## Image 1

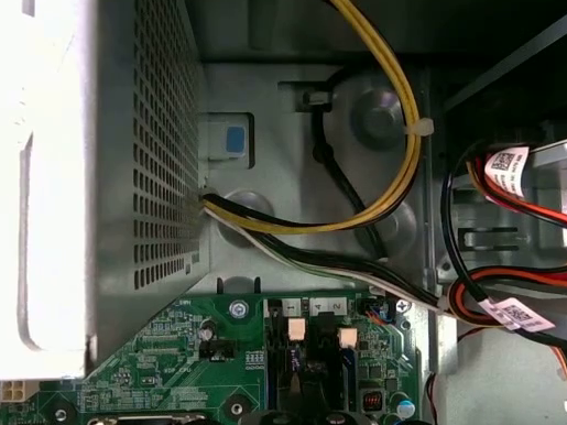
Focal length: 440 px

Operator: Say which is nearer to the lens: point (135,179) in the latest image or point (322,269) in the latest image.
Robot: point (135,179) in the latest image
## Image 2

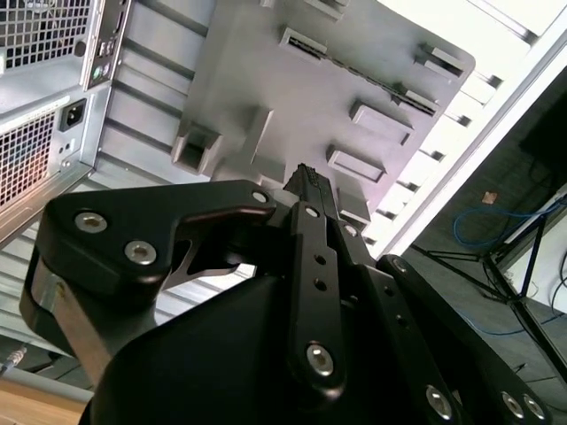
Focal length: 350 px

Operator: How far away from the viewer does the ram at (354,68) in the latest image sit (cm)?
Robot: 30.0
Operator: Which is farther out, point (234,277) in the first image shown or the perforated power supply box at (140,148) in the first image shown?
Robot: point (234,277) in the first image shown
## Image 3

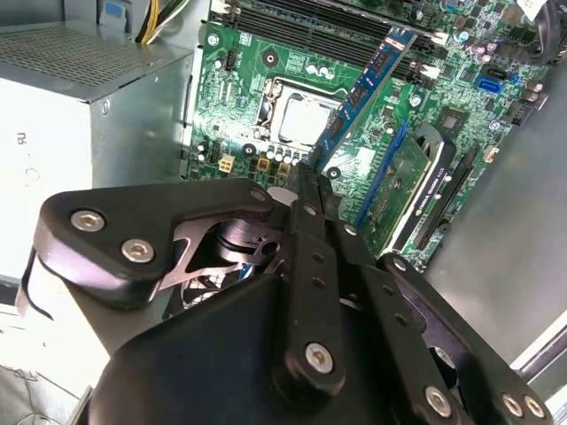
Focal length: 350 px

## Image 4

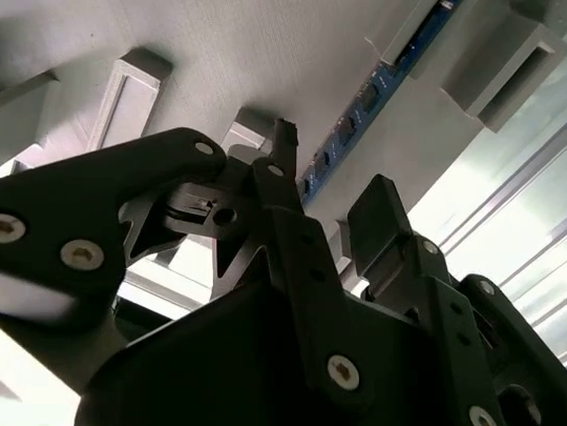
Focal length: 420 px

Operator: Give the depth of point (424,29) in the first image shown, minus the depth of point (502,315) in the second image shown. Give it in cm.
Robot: -141.6
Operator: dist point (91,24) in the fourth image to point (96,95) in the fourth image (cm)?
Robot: 2.8
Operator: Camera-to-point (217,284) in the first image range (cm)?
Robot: 19.9
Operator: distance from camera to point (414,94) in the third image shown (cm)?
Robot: 26.4
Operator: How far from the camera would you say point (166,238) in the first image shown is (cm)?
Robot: 9.9
